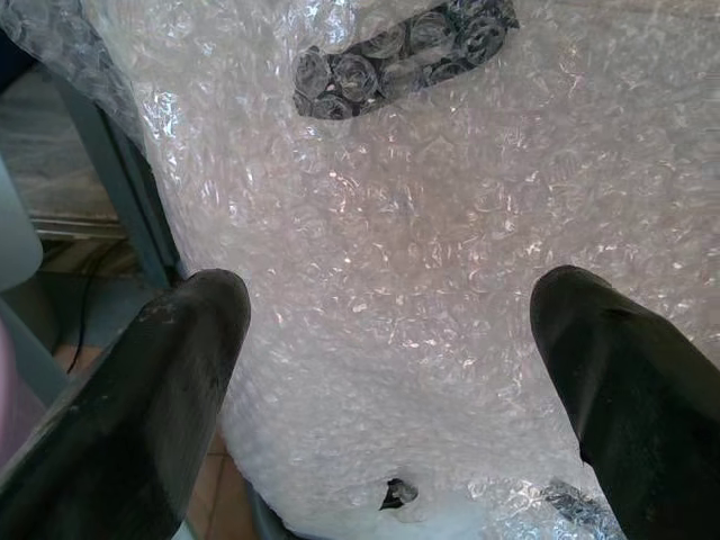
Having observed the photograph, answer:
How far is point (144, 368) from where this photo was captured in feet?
0.205

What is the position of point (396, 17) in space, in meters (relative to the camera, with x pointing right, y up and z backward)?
(0.009, 0.069, -0.124)

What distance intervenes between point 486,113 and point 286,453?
0.199m

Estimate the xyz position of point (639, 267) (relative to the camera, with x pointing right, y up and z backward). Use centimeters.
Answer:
(9.3, 0.0, -15.4)

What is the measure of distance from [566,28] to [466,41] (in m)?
0.027

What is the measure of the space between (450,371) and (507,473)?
77 millimetres

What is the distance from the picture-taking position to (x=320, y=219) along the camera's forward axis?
0.530ft

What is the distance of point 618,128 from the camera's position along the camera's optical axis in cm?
13.4

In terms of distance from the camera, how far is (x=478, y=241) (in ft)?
0.518

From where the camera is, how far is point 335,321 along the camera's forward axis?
183mm

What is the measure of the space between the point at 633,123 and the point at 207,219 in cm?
14.5

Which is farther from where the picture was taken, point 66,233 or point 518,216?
point 66,233

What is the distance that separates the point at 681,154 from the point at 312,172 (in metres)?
0.113

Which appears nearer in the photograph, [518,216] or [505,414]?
[518,216]

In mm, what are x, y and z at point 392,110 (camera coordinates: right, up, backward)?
(9, 48, -139)

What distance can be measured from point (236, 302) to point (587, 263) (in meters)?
0.119

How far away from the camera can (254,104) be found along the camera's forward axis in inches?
5.74

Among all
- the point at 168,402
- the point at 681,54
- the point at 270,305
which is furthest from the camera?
the point at 270,305

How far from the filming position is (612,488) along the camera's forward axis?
0.240 ft

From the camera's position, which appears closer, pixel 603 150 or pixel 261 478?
pixel 603 150

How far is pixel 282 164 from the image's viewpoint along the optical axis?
154mm

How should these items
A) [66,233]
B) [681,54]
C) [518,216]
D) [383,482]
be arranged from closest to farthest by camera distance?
[681,54] < [518,216] < [383,482] < [66,233]

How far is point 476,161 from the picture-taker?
5.67 inches
